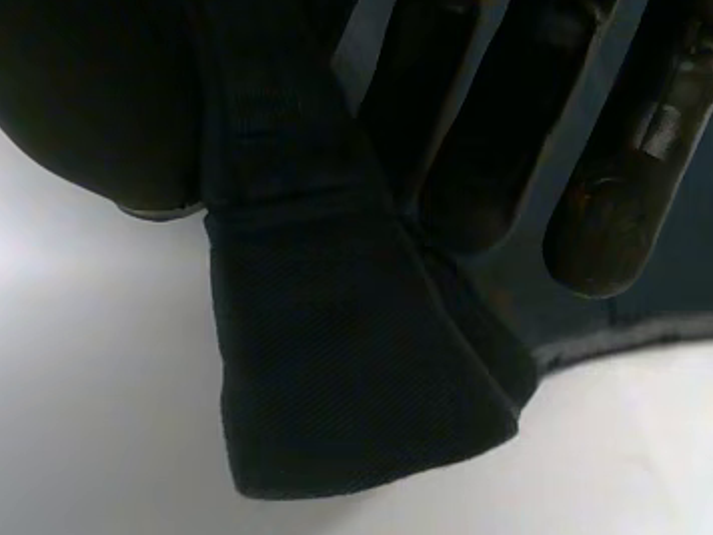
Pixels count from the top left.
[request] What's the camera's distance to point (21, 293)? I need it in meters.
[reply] around 0.210 m
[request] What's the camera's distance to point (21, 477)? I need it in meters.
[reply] around 0.194 m
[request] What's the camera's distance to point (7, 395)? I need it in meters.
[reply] around 0.199 m
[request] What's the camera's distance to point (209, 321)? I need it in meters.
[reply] around 0.230 m
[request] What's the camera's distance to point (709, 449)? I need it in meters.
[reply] around 0.301 m
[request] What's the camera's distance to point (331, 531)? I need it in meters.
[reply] around 0.223 m
